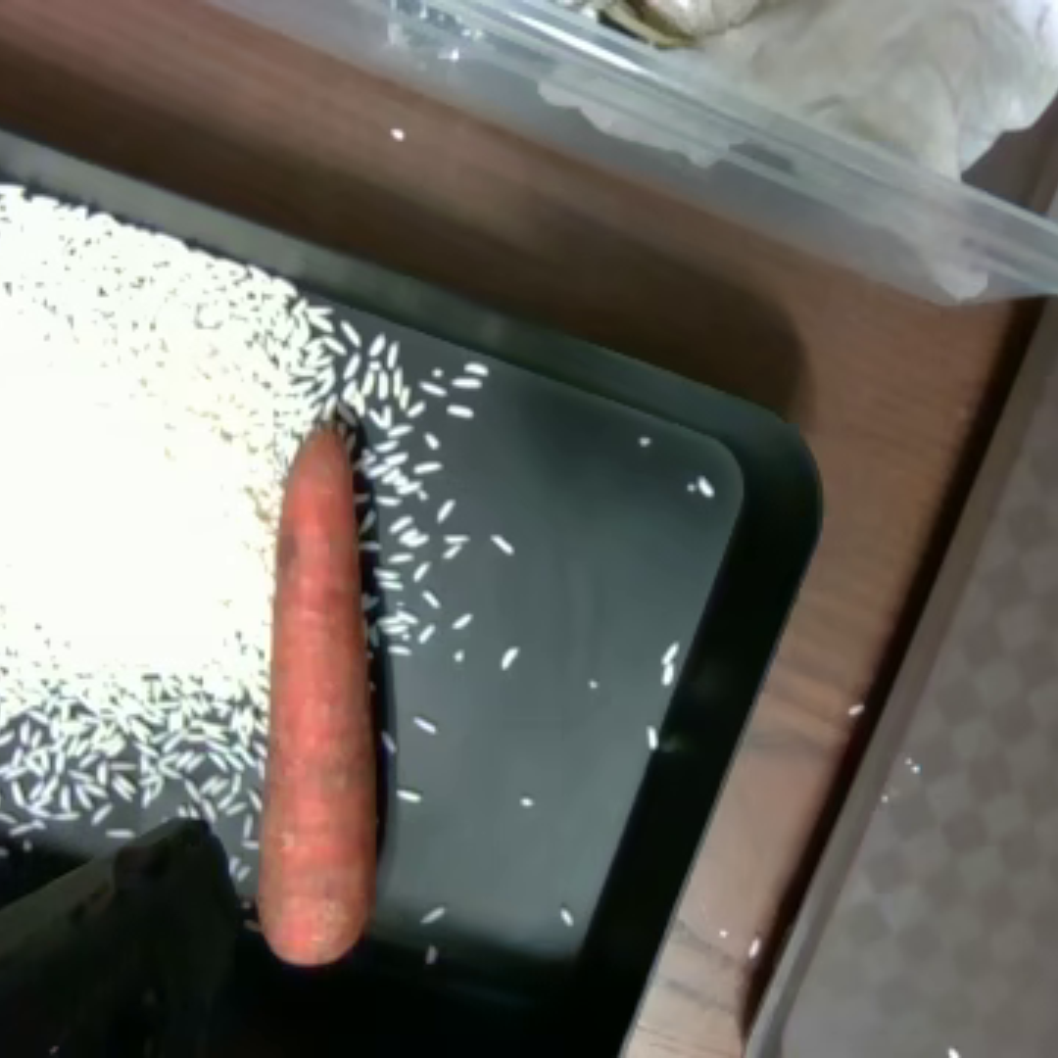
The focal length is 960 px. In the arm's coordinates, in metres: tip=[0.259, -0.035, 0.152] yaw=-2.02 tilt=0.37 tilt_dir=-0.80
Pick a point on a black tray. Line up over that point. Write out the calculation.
Black tray: at (662, 562)
Going straight down, the gripper lands at: (581, 593)
Gap right in the picture ≈ 0.022 m
Gap up in the picture ≈ 0.008 m
Picture right, in the arm's axes = (cos(yaw), sin(yaw)) = (cos(-2.02), sin(-2.02)) = (-0.434, -0.901)
Picture up, in the arm's axes = (-sin(yaw), cos(yaw)) = (0.901, -0.434)
Move = gap right · picture right + gap up · picture up = 0.022 · (-0.434, -0.901) + 0.008 · (0.901, -0.434) = (-0.002, -0.023) m
Target = tip + move = (0.259, -0.035) + (-0.002, -0.023) = (0.257, -0.058) m
Distance to move = √((-0.002)² + (-0.023)²) = 0.023 m
Already lined up (within 0.02 m)? 0.023 ≥ 0.02, so no
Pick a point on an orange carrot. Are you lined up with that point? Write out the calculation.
Orange carrot: at (321, 765)
Going straight down, the gripper lands at: (581, 593)
Gap right in the picture ≈ -0.063 m
Gap up in the picture ≈ -0.038 m
Picture right, in the arm's axes = (cos(yaw), sin(yaw)) = (cos(-2.02), sin(-2.02)) = (-0.434, -0.901)
Picture up, in the arm's axes = (-sin(yaw), cos(yaw)) = (0.901, -0.434)
Move = gap right · picture right + gap up · picture up = -0.063 · (-0.434, -0.901) + (-0.038) · (0.901, -0.434) = (-0.007, 0.073) m
Target = tip + move = (0.259, -0.035) + (-0.007, 0.073) = (0.252, 0.038) m
Distance to move = √((-0.007)² + 0.073²) = 0.073 m
Lined up (within 0.02 m)? 0.073 ≥ 0.02, so no
